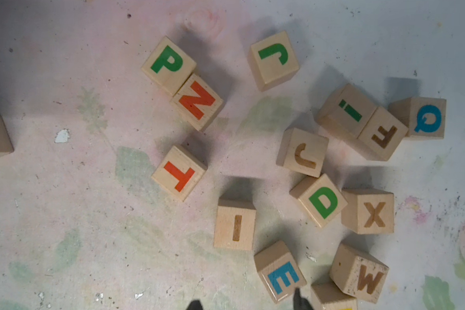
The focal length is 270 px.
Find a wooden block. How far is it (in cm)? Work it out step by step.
Location: (277, 267)
Edge pixels: (263, 281), (295, 262)
Apparent span = √((295 - 263)² + (281 - 262)²) = 37 px
True span ≈ 2.8 cm
Distance = focal length × true span / apparent span = 270 × 2.8 / 37 = 20.4 cm
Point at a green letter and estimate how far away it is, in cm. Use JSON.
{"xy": [161, 63], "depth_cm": 19.2}
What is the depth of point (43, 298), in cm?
21.9
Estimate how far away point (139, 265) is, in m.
0.22
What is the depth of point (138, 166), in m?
0.22
